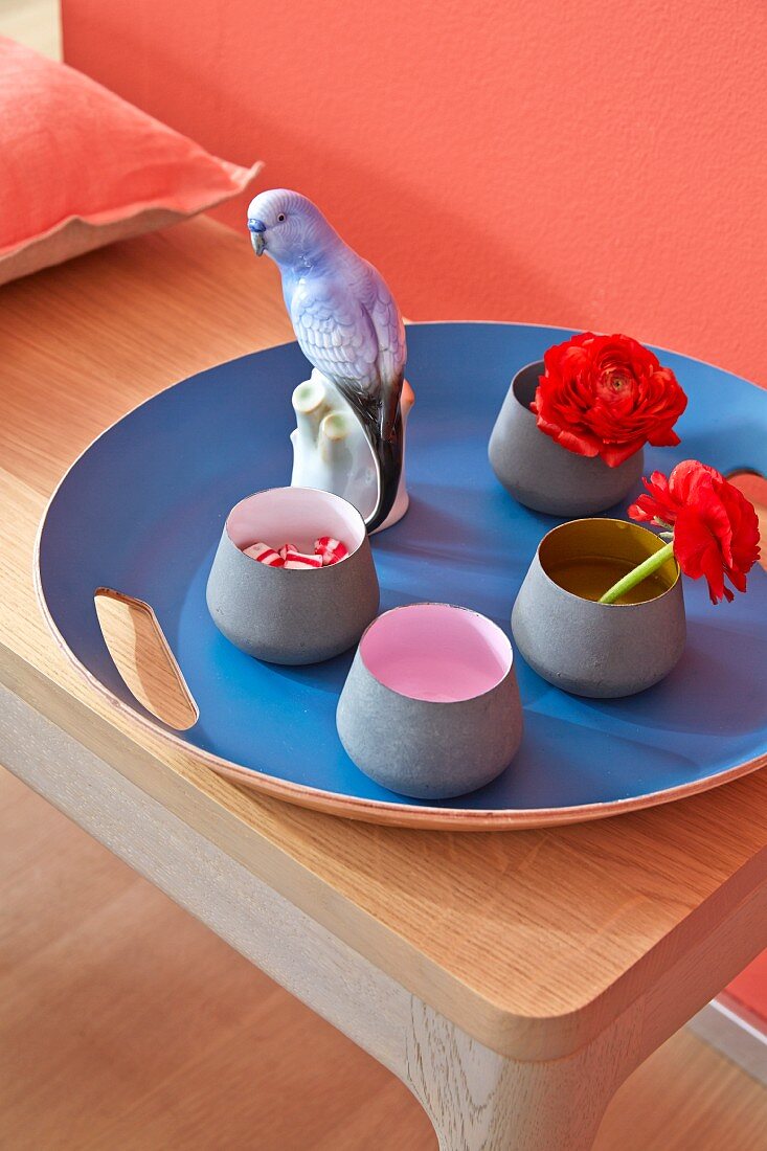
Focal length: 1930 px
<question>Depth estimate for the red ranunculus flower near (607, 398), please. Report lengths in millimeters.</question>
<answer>The camera is 1067 mm from the red ranunculus flower near (607, 398).</answer>
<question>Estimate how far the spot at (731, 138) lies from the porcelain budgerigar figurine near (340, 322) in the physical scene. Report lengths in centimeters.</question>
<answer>Roughly 44.8 cm in a straight line.</answer>
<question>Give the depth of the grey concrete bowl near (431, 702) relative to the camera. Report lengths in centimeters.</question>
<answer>Close to 91.9 cm.</answer>
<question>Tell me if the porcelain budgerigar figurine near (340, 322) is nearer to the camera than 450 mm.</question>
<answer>no</answer>
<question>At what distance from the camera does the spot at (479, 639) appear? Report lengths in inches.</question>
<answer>That's 39.2 in.</answer>
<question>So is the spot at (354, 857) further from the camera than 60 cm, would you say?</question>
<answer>yes</answer>
